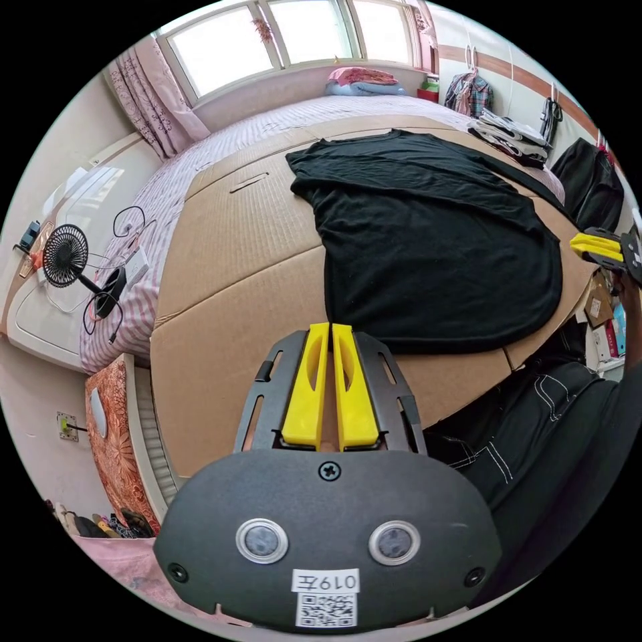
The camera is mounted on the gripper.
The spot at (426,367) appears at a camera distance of 201 millimeters.
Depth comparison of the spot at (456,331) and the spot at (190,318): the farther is the spot at (190,318).
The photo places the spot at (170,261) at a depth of 369 millimeters.
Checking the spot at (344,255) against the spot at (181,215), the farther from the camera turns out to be the spot at (181,215).
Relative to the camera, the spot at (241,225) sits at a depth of 343 millimeters.
